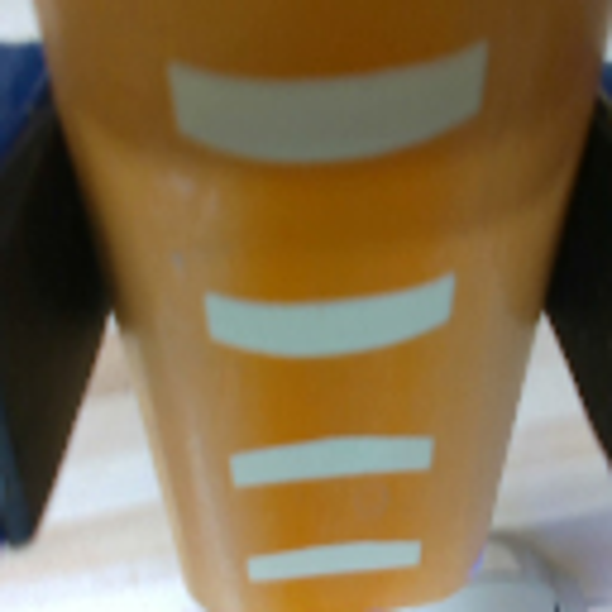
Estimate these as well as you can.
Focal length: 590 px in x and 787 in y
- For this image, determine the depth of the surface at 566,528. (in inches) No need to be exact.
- 16in
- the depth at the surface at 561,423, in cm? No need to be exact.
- 35cm
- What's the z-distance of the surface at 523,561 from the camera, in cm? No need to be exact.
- 42cm
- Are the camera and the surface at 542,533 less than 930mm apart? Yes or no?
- yes
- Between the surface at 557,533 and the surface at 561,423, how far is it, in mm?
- 90mm
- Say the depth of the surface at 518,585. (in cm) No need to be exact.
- 40cm
